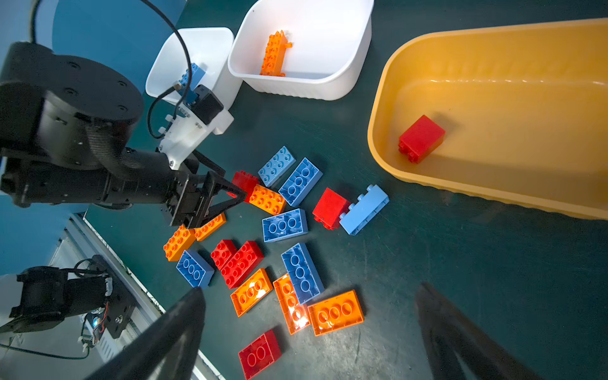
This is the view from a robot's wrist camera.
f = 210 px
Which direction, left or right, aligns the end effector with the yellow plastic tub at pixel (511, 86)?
right
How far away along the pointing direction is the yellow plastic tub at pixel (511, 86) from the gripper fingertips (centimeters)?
21.8
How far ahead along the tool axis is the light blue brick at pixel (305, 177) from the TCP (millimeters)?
228
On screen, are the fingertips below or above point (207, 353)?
above
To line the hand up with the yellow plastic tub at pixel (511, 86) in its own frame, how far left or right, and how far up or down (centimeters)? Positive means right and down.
[25.1, -7.0]
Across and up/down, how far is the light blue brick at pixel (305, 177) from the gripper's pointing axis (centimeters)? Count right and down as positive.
[0.1, 4.9]
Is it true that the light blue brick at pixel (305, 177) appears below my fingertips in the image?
no
